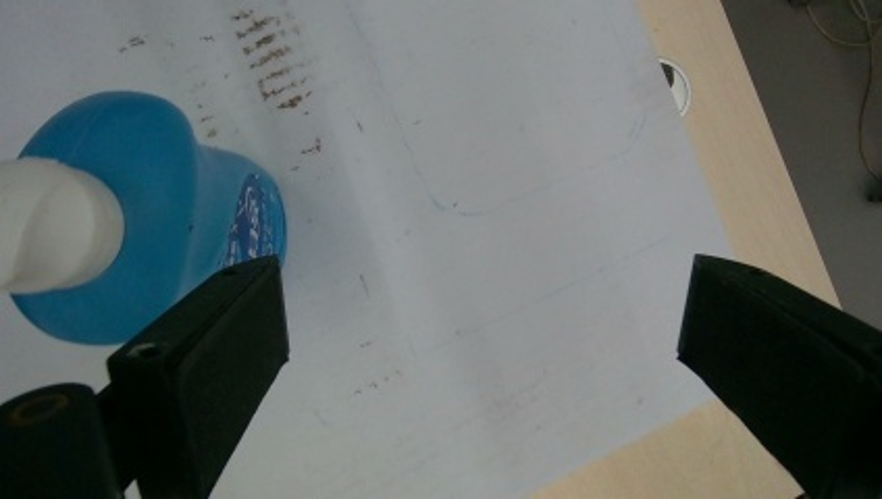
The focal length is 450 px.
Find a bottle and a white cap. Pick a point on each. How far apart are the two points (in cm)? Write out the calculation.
Bottle: at (138, 208), depth ≈ 13.2 cm
White cap: at (63, 227), depth ≈ 10.6 cm
Gap in the image plane ≈ 0.7 cm
Depth gap = 13.2 - 10.6 = 2.6 cm
Straight-line distance = sqrt(gap in the image plane^2 + depth gap^2) = sqrt(0.7^2 + 2.6^2) = 2.7 cm
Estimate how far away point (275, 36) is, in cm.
30.2
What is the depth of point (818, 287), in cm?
38.5
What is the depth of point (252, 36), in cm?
30.0
